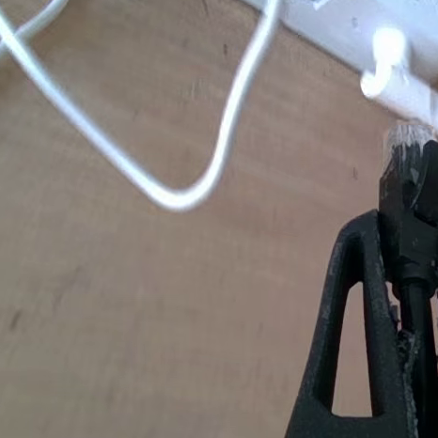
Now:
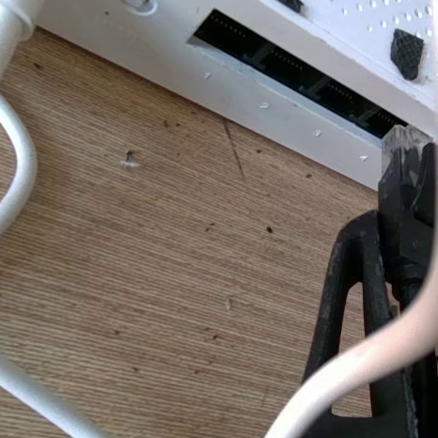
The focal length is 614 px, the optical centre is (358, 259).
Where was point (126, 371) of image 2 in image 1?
[130, 113]
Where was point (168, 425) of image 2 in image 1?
[153, 149]
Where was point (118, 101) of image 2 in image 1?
out of view
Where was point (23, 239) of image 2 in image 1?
[66, 28]
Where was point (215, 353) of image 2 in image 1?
[184, 116]
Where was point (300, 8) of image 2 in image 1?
out of view
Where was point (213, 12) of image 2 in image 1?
out of view
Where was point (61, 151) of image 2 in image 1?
out of view
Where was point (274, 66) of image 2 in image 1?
out of view
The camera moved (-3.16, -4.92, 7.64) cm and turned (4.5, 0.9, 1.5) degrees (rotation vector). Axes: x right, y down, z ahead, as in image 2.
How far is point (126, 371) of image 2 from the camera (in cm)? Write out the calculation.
Same point in image 1: (130, 113)
Lens distortion: small
With the camera's turn undone = (130, 113) rotated by (-4.5, -0.9, -1.5) degrees = (119, 168)
Disparity in y = 168 - 371 = -203 px
Pixels from centre = 168 - 259 = -91 px
Depth = (focal length × move down - pixels from centre × move ahead) / disparity = (614 × (-4.92) - (-91) × 7.64) / (-203) = (-3020.88 - (-695.24)) / (-203) = -2325.64 / (-203) = 11.5 cm
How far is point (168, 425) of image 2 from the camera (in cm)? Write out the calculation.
Same point in image 1: (153, 149)
Lens distortion: small
With the camera's turn undone = (153, 149) rotated by (-4.5, -0.9, -1.5) degrees = (142, 203)
Disparity in y = 203 - 425 = -222 px
Pixels from centre = 203 - 259 = -56 px
Depth = (focal length × move down - pixels from centre × move ahead) / disparity = (614 × (-4.92) - (-56) × 7.64) / (-222) = (-3020.88 - (-427.84)) / (-222) = -2593.04 / (-222) = 11.7 cm
